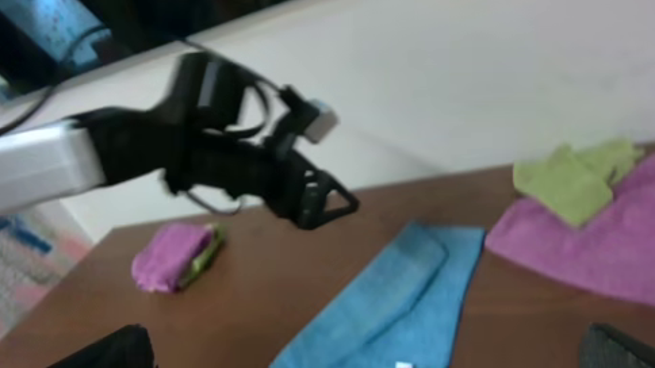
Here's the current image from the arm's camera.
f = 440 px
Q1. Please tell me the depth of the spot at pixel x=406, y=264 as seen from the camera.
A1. 67.2 centimeters

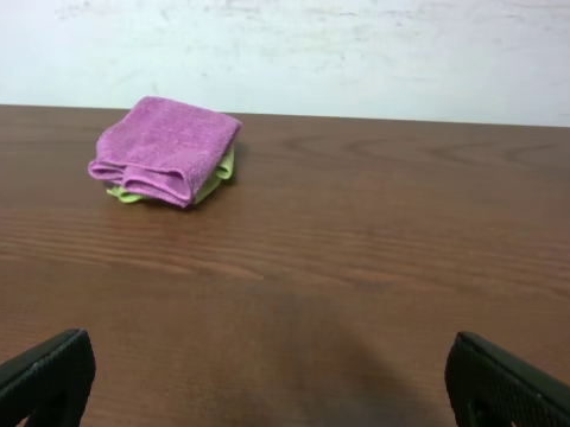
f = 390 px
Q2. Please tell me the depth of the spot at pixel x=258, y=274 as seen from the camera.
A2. 33.2 centimeters

